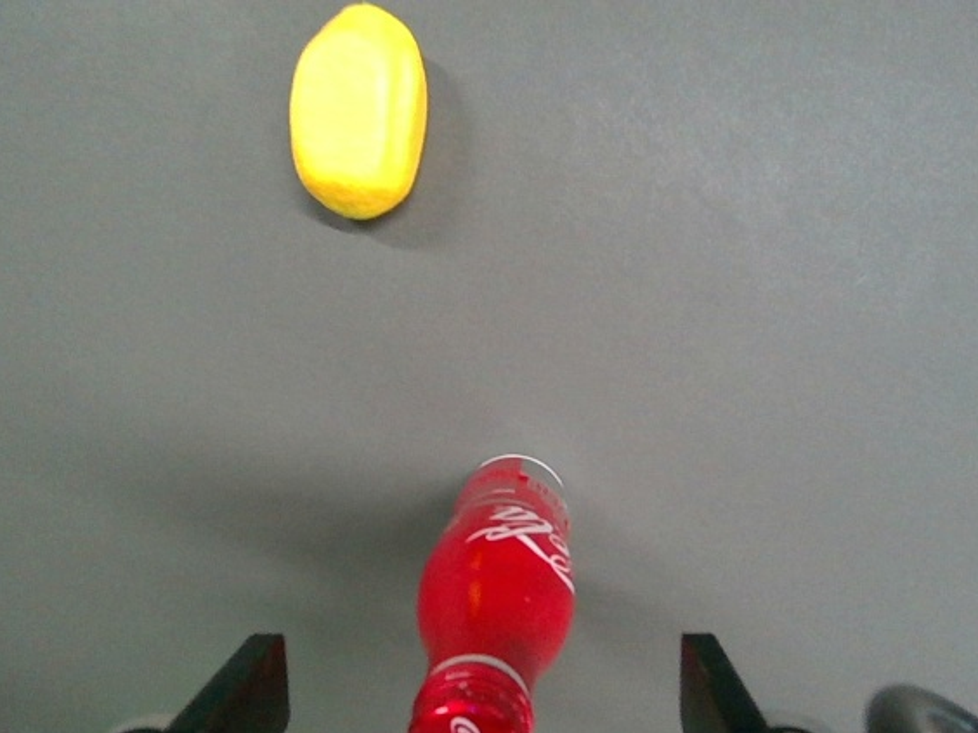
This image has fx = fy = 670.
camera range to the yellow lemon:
25.4 cm
